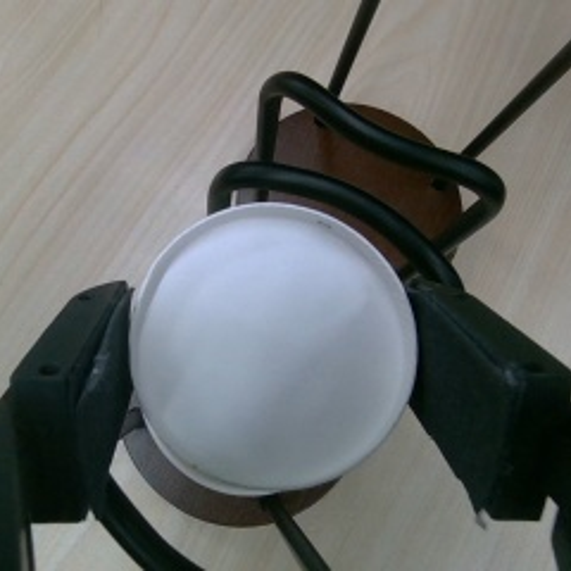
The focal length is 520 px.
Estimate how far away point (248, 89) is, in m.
0.269
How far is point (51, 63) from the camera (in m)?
0.271
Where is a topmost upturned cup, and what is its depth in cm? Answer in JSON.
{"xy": [274, 346], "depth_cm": 8.9}
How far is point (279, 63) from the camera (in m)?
0.274
